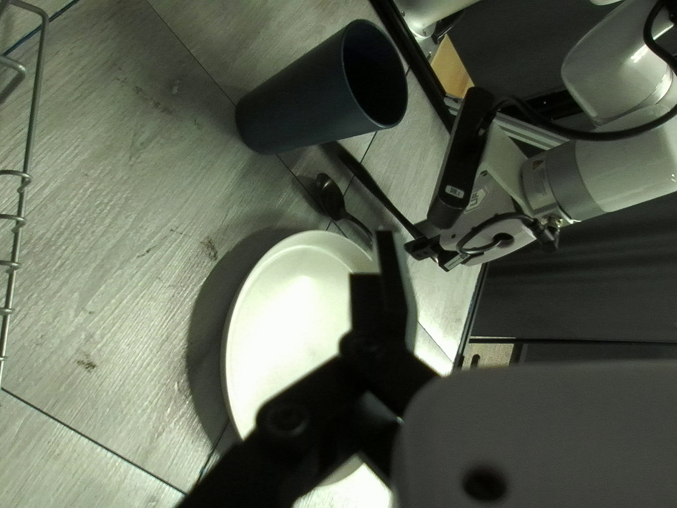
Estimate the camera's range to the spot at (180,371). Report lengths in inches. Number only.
16.5

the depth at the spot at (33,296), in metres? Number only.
0.345

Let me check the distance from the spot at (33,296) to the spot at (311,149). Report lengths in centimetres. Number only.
32.2

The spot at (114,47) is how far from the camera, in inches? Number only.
16.2

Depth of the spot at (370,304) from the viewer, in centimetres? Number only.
12.5

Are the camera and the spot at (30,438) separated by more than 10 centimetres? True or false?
true

